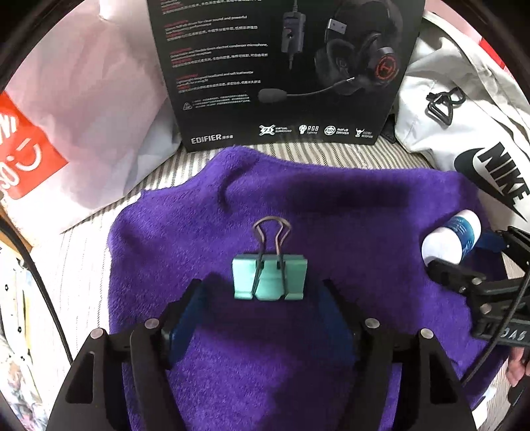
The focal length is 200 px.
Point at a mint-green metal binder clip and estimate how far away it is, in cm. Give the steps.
Position in the image: (270, 278)
Edge pixels: (233, 258), (305, 258)
Span in pixels = 305 - 233 = 72 px
Physical span ≈ 3.9 cm
Distance from the camera = focal length · physical span / span in pixels = 200 · 3.9 / 72 = 10.8 cm
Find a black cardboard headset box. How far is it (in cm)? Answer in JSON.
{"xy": [285, 70], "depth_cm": 11.9}
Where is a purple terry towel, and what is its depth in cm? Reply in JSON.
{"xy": [331, 212], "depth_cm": 13.9}
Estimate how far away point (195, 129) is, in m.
0.159
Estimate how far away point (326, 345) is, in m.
0.106
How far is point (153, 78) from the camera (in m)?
0.110
